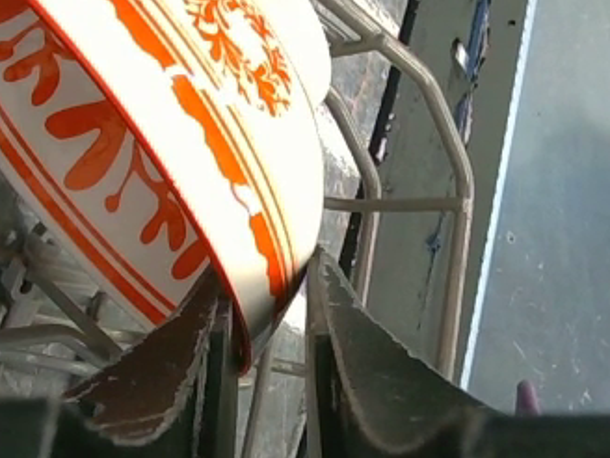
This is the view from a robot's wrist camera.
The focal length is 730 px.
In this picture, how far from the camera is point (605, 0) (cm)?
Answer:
62.2 cm.
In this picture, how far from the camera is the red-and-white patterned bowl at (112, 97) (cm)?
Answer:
10.1 cm.
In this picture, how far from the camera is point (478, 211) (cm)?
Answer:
42.9 cm.
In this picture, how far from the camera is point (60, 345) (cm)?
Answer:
21.7 cm.
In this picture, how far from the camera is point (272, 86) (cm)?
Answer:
12.5 cm.
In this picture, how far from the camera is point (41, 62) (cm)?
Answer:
16.5 cm.
